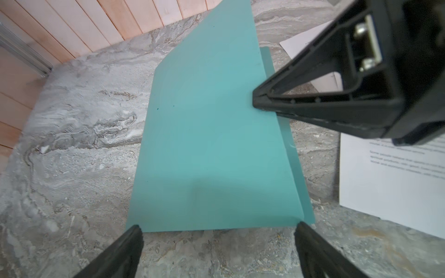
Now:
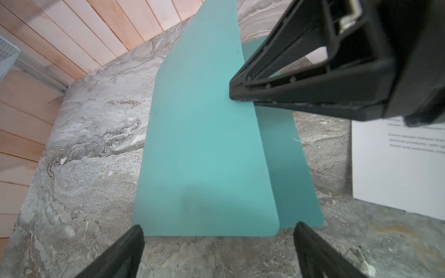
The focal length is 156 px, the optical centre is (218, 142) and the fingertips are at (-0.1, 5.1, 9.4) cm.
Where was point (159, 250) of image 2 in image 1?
[153, 248]
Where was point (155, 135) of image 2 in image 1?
[155, 129]
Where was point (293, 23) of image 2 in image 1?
[318, 51]
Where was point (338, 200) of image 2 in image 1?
[326, 207]
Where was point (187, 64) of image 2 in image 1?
[194, 65]
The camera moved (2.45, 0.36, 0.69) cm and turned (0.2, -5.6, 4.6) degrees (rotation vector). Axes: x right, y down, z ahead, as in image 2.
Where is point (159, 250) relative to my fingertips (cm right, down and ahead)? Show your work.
Match in image 1: (153, 248)
Lens distortion: small
With the camera's turn undone = (153, 248) rotated by (-0.2, 5.6, -4.6) degrees = (178, 249)
Shift in x = 178 - 159 = 19 px
Pixels from centre = 178 - 218 = -40 px
Depth = (focal length * move right - pixels from centre * move ahead) / shift = (156 * 2.45 - (-40) * 0.69) / 19 = (382.2 - (-27.6)) / 19 = 409.8 / 19 = 21.6 cm
Right of the camera ~ -8.2 cm
Down from the camera ~ 14.0 cm
From the fingertips = (right, down, depth) - fingertips = (-8.2, 14.0, 21.6) - (-0.1, 5.1, 9.4) = (-8.1, 8.9, 12.2) cm
Would closing now pinch that exact spot? no
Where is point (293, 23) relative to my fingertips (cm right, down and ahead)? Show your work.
Match in image 1: (318, 51)
Lens distortion: small
With the camera's turn undone = (318, 51) rotated by (-0.2, 5.6, -4.6) degrees = (332, 37)
Shift in x = 332 - 293 = 39 px
Pixels from centre = 332 - 218 = 114 px
Depth = (focal length * move right - pixels from centre * move ahead) / shift = (156 * 2.45 - 114 * 0.69) / 39 = (382.2 - 78.66) / 39 = 303.54 / 39 = 7.8 cm
Right of the camera ~ 3.8 cm
Down from the camera ~ -5.6 cm
From the fingertips = (right, down, depth) - fingertips = (3.8, -5.6, 7.8) - (-0.1, 5.1, 9.4) = (3.9, -10.7, -1.6) cm
Would closing now pinch that exact spot? no
